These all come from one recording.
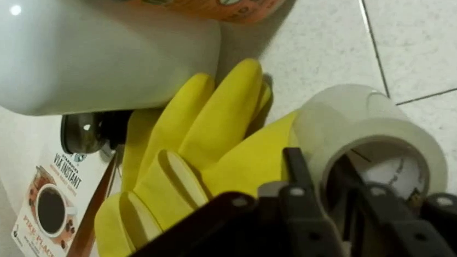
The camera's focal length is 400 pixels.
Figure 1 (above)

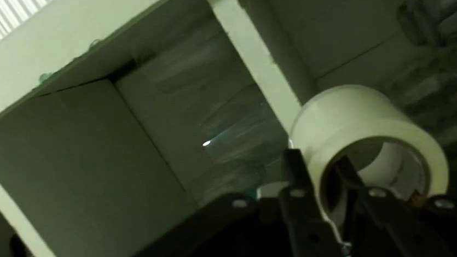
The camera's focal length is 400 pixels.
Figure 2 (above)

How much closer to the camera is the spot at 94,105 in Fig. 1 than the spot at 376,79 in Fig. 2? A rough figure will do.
0.36m
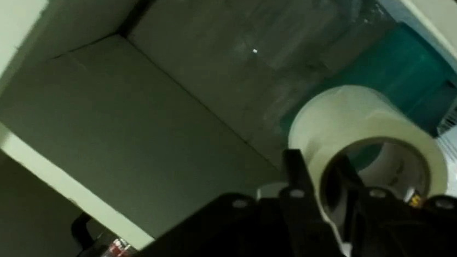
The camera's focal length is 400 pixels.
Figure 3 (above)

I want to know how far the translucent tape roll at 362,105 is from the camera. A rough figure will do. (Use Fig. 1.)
around 0.16m
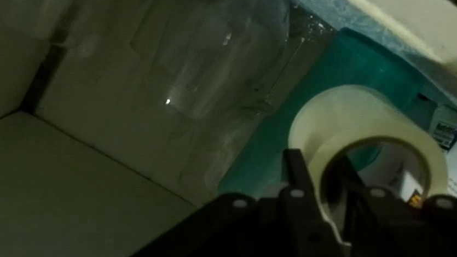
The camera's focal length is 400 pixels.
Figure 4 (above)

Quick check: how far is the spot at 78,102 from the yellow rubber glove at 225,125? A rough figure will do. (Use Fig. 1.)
around 0.08m
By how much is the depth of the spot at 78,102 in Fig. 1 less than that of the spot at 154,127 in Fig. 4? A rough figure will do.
0.29m
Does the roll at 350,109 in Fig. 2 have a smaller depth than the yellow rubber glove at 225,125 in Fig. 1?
yep
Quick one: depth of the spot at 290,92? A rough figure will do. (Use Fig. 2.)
around 0.32m
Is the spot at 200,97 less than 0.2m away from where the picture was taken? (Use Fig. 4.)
nope
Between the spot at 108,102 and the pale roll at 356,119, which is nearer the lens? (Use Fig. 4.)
the pale roll at 356,119
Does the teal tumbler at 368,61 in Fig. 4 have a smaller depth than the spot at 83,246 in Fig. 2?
yep
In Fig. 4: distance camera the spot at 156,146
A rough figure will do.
around 0.49m
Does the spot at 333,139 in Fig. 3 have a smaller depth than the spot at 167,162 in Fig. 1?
yep
